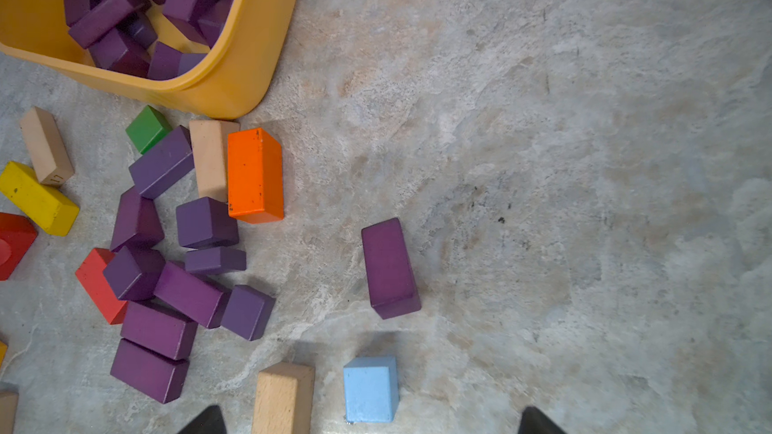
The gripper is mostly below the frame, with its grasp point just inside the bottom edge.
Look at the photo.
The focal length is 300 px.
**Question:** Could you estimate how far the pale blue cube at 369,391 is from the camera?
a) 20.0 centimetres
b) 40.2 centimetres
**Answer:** a)

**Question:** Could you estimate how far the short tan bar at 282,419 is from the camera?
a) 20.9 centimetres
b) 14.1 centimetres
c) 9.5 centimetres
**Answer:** a)

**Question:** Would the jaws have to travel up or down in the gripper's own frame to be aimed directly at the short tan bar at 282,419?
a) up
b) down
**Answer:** b)

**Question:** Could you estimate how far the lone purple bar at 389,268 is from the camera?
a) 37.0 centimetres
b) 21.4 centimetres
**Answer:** b)

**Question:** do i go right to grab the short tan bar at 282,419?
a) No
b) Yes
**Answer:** a)

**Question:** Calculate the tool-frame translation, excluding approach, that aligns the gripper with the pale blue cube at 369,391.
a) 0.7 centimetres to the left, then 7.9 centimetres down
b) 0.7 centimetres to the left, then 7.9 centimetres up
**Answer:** a)

